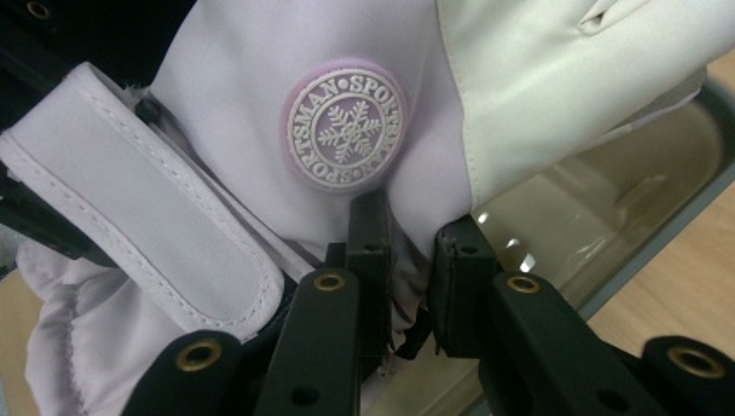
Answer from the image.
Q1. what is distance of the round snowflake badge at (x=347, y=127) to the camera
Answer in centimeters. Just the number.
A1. 7.8

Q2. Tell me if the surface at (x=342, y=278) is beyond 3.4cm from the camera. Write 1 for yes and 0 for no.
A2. 1

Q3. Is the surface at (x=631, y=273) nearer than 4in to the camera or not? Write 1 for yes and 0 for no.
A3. 0

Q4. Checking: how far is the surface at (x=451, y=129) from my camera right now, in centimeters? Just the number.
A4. 8.1

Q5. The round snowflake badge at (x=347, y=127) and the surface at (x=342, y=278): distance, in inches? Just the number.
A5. 1.2

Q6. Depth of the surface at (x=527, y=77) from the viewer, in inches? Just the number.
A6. 3.1

